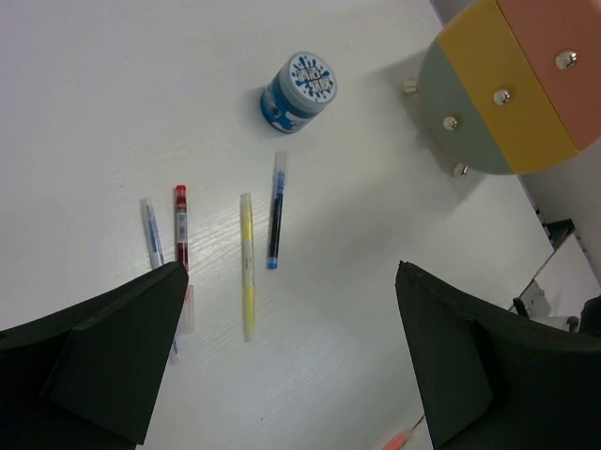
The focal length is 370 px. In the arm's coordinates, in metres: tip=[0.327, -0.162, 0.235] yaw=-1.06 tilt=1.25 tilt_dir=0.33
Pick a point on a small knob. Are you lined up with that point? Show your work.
Small knob: at (566, 58)
Going straight down, the gripper lands at: (180, 318)
Error right in the picture ≈ 0.341 m
Error up in the picture ≈ 0.269 m
Picture right, in the arm's axes = (cos(yaw), sin(yaw)) = (cos(-1.06), sin(-1.06)) = (0.489, -0.872)
Picture up, in the arm's axes = (-sin(yaw), cos(yaw)) = (0.872, 0.489)
Move = error right × picture right + error up × picture up = 0.341 × (0.489, -0.872) + 0.269 × (0.872, 0.489) = (0.401, -0.166) m
Goal = tip + move = (0.327, -0.162) + (0.401, -0.166) = (0.728, -0.328) m
Distance to move = √(0.401² + (-0.166)²) = 0.434 m
Lined up (within 0.02 m)? 0.434 ≥ 0.02, so no
